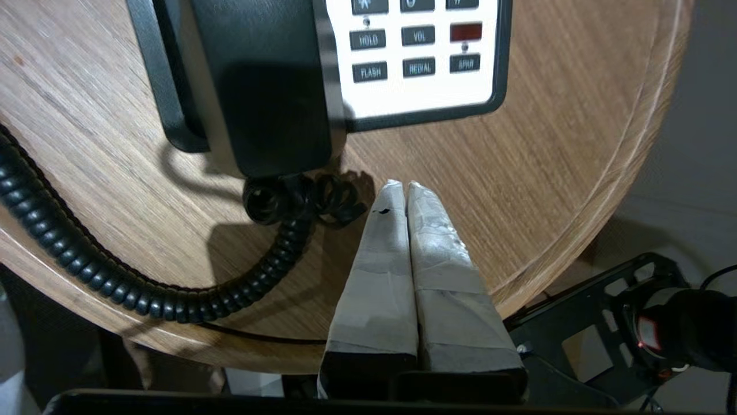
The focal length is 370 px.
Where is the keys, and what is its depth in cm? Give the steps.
Location: (417, 37)
Edges: (401, 37), (434, 34)
Apparent span = √((434 − 401)² + (37 − 34)²) = 33 px
True span ≈ 1.3 cm
Distance from the camera = focal length × true span / apparent span = 370 × 1.3 / 33 = 14.6 cm
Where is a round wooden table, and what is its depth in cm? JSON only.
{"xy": [547, 144], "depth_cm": 22.1}
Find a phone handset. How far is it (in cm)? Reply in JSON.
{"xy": [265, 86], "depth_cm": 10.3}
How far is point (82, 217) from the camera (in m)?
0.170
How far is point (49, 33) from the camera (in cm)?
15.2
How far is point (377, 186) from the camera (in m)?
0.198
